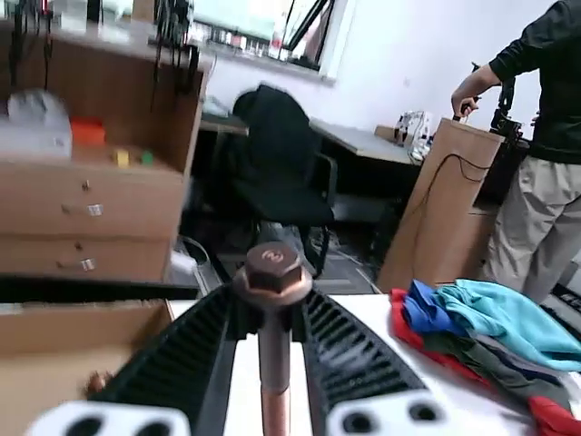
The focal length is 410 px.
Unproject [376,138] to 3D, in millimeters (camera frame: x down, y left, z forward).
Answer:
(-477, -516, 2483)

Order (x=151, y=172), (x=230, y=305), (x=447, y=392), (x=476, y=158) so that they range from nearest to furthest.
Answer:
(x=230, y=305) → (x=447, y=392) → (x=151, y=172) → (x=476, y=158)

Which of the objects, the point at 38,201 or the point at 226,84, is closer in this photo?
the point at 38,201

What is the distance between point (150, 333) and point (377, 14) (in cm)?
230.6

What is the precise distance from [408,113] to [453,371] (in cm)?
228.9

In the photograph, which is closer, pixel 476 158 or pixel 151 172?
pixel 151 172

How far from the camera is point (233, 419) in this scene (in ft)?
1.185

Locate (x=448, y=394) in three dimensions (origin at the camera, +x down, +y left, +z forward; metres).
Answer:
(0.202, -0.179, 0.468)

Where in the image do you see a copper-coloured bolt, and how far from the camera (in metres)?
(273, 301), 0.118 metres

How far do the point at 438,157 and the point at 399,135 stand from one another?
24.47 inches

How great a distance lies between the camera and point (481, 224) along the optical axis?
1890mm

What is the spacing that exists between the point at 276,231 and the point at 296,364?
6.366ft

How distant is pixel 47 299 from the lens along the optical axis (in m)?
0.955

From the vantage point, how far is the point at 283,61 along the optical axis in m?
2.159

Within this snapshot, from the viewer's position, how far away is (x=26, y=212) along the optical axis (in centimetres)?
102.4

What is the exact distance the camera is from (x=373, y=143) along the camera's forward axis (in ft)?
7.326

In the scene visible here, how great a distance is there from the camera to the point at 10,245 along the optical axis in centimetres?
104.9

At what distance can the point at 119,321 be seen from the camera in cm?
38.3
